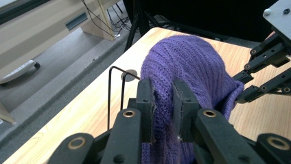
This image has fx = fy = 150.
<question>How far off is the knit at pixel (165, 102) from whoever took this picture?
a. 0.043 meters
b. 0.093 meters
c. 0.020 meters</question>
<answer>b</answer>
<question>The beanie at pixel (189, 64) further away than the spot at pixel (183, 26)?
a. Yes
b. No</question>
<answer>b</answer>
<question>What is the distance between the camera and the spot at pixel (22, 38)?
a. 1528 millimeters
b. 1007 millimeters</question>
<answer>b</answer>
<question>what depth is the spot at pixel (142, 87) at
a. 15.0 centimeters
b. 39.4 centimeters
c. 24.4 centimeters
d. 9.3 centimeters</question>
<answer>d</answer>
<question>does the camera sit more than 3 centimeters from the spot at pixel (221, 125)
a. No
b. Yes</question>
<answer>b</answer>
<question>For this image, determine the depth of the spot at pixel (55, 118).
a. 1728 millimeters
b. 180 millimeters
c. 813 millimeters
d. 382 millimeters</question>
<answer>d</answer>
